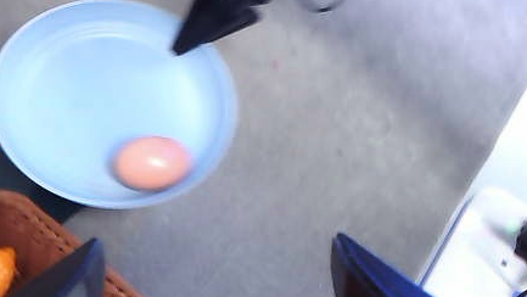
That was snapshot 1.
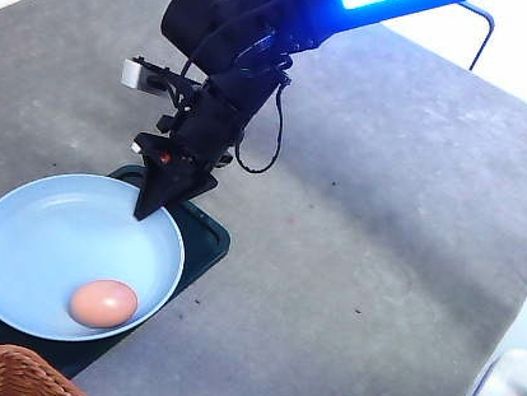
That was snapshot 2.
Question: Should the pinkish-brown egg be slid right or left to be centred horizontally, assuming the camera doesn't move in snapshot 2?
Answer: right

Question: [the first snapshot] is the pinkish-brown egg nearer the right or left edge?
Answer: left

